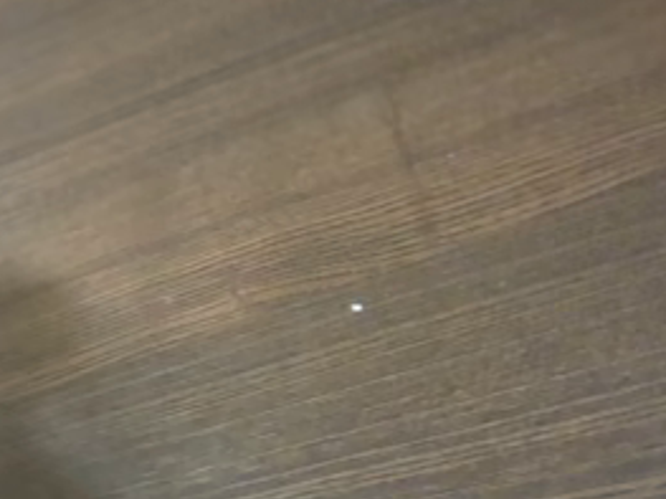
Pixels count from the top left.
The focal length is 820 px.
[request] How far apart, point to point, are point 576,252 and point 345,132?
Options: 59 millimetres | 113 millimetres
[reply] 113 millimetres
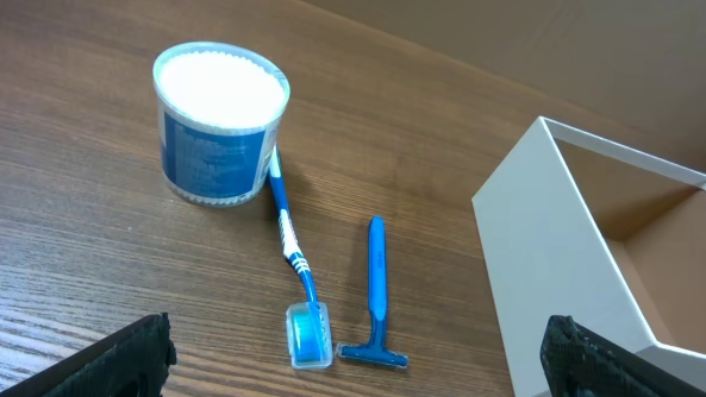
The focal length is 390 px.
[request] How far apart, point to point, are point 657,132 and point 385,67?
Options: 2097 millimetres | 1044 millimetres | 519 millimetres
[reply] 519 millimetres
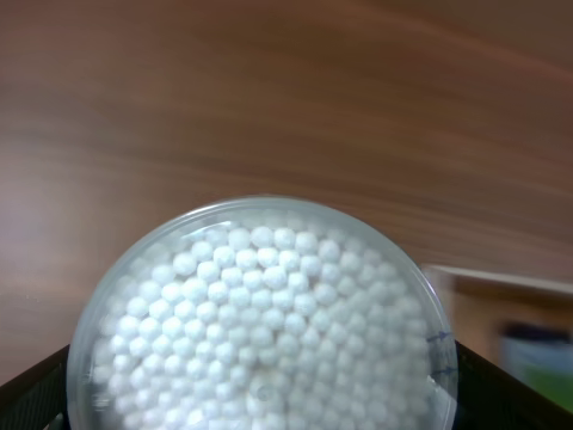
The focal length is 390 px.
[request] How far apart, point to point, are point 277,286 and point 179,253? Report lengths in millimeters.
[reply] 21 millimetres.
